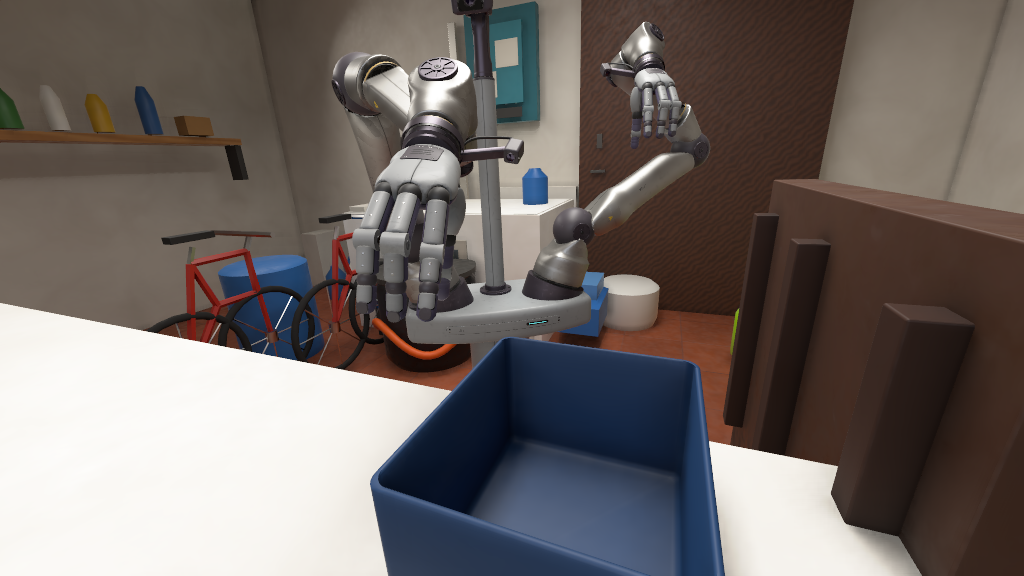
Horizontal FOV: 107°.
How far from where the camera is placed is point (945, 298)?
242 millimetres

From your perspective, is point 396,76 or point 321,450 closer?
point 321,450

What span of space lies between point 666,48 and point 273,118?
3.746m

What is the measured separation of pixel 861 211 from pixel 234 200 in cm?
449.6

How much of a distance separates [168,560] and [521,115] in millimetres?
3093

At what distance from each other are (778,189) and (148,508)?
859 millimetres

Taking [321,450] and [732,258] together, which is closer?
[321,450]

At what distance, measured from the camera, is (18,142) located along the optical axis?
2.259 m

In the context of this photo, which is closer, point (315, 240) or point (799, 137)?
point (799, 137)

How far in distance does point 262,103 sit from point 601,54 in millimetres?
3325

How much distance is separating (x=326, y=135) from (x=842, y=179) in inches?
167.68

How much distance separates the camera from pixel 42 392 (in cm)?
49.7

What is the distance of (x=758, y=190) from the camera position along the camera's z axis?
8.401 ft

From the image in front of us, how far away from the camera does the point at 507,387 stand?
35.4cm

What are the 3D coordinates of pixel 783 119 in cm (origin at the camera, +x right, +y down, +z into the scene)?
(169.0, -104.9, 240.0)

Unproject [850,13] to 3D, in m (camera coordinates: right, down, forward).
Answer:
(1.889, -1.532, 2.151)

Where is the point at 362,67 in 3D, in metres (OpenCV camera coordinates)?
(-0.218, -0.321, 0.561)

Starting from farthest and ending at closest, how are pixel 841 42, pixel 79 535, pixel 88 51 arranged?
pixel 88 51 → pixel 841 42 → pixel 79 535

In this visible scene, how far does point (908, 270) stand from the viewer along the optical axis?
11.03 inches

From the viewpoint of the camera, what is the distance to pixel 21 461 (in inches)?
14.78

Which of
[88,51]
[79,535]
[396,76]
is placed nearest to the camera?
[79,535]

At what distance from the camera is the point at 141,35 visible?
2.932 meters

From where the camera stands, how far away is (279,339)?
7.098 ft
